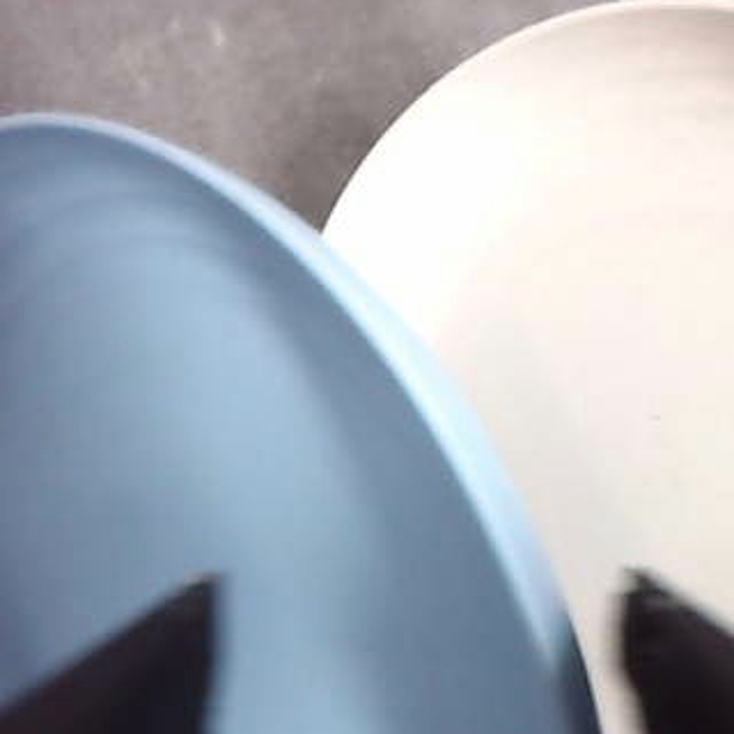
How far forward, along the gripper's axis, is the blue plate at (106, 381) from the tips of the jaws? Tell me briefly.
Roughly 5.7 cm ahead of the tips.
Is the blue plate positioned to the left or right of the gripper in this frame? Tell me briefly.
From what I can see, left.
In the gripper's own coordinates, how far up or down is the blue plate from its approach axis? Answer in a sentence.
It's 1.0 cm up.
